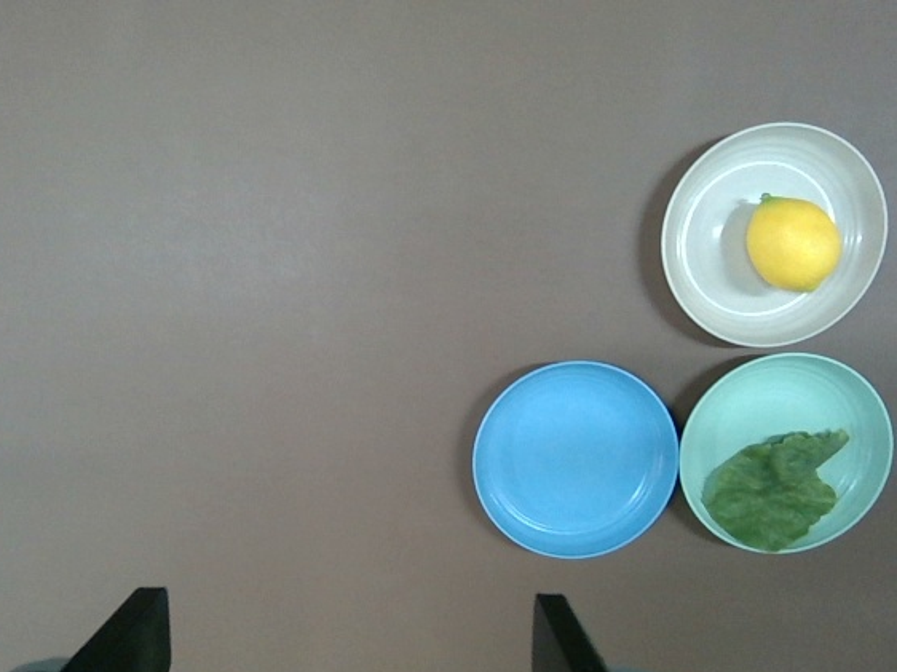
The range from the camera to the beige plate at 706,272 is 57.5cm.
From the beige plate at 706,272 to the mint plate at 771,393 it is 13.3cm.
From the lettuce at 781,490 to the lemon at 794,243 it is 23.4cm.
